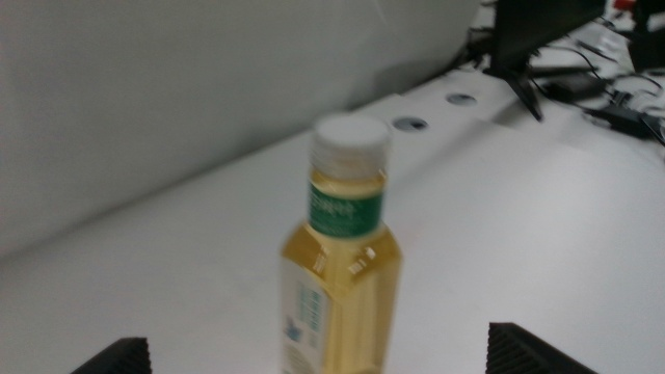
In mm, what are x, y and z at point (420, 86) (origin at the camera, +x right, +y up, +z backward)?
(159, 197, -902)

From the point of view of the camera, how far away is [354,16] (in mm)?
683

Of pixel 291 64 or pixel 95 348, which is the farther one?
pixel 291 64

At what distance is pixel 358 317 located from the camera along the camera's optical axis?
224 millimetres

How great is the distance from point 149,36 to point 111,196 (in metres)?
0.162

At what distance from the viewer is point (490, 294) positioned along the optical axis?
384 mm

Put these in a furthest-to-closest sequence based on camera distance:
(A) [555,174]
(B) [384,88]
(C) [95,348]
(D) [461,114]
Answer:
(B) [384,88], (D) [461,114], (A) [555,174], (C) [95,348]

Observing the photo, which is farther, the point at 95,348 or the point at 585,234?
the point at 585,234

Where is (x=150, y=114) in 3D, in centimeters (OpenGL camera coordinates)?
(-18.9, 7.5, -47.6)

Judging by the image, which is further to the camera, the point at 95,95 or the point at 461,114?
the point at 461,114

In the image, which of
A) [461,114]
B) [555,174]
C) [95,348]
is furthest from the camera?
[461,114]

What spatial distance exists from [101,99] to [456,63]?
73.6 cm

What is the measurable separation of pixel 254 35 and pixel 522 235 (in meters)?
0.364

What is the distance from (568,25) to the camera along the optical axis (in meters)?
0.822

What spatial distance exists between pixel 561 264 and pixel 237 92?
0.391m

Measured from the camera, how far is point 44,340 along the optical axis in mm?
348

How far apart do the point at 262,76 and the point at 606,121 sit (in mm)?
504

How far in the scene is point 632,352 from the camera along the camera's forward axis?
0.343 m

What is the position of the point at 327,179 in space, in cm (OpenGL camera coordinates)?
(-0.4, 0.4, -19.5)

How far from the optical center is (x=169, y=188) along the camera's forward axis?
487 millimetres

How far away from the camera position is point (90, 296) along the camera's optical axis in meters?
0.381

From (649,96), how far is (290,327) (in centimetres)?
81.8

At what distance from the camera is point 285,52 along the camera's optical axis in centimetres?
59.6
